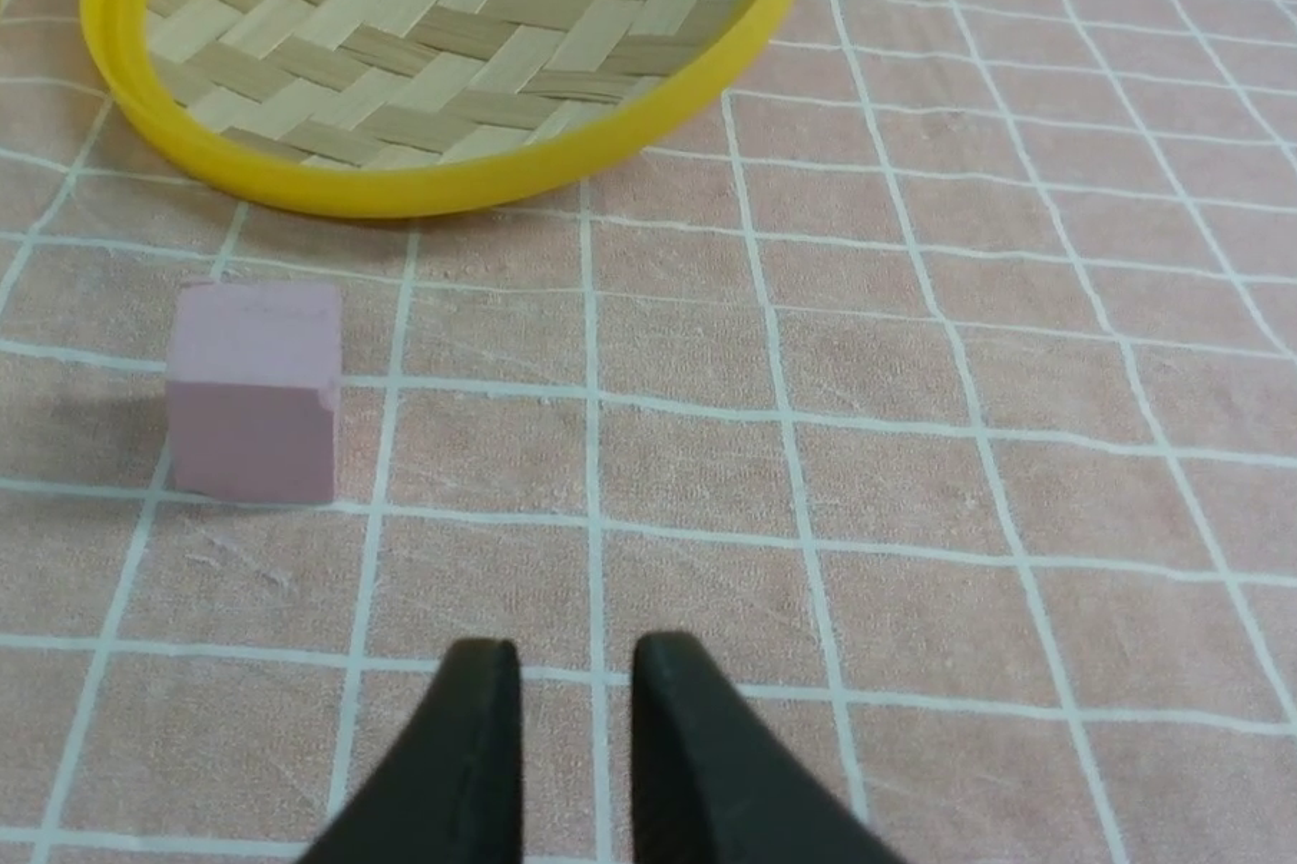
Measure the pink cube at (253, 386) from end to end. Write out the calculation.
Physical size: about 4.7 cm
Opposite edges: (253, 282), (253, 502)
Apparent size = 502 - 282 = 220 px
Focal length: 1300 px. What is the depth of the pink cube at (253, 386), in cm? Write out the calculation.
Depth = focal length * physical size / apparent size = 1300 * 4.7 / 220 = 27.8 cm
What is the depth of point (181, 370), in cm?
26.1
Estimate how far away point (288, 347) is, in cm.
26.8
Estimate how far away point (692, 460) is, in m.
0.303
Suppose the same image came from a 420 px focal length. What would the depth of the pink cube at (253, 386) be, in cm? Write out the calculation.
Depth = focal length * physical size / apparent size = 420 * 4.7 / 220 = 9.0 cm
